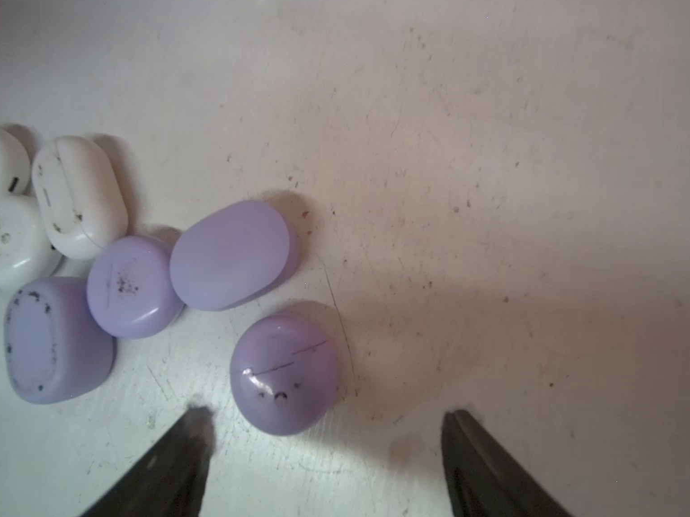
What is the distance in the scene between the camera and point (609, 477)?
0.132 meters

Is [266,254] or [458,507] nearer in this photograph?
[458,507]

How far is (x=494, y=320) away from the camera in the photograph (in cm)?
14.3

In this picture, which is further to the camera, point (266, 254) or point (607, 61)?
point (607, 61)

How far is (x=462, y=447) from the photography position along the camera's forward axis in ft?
0.284

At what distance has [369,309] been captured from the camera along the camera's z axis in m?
0.149

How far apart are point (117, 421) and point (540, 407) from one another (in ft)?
0.684

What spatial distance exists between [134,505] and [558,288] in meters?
0.166

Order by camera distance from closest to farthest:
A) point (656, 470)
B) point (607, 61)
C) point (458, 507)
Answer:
point (458, 507) → point (656, 470) → point (607, 61)

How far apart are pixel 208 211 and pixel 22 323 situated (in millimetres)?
99

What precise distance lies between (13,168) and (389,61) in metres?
0.224

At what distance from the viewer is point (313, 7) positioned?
0.173 m

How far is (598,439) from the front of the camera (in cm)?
13.4

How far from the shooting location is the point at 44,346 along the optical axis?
0.446 feet

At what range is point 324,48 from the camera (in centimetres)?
16.9

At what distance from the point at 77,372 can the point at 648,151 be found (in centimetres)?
28.6

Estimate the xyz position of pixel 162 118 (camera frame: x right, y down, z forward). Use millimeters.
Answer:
(-108, -77, 174)

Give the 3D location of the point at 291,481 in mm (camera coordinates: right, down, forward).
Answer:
(-26, 99, 144)

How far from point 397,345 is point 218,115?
15.3 centimetres

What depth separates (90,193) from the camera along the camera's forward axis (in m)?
0.148

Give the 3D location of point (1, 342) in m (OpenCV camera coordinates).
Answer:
(-0.202, 0.046, 0.169)

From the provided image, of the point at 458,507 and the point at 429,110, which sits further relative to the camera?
the point at 429,110

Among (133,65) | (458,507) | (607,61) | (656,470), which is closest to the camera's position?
(458,507)
